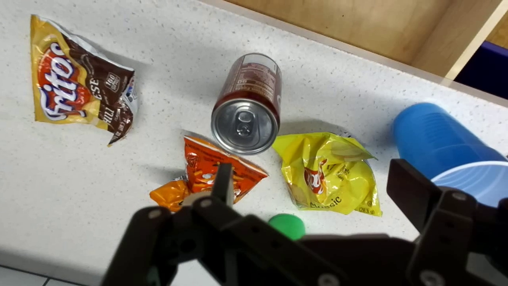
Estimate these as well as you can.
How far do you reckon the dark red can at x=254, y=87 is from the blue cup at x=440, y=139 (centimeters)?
~17 centimeters.
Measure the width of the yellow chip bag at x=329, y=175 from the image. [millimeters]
~109 millimeters.
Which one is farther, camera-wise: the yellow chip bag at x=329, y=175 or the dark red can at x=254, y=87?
The yellow chip bag.
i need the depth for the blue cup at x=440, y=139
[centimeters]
~26 centimeters.
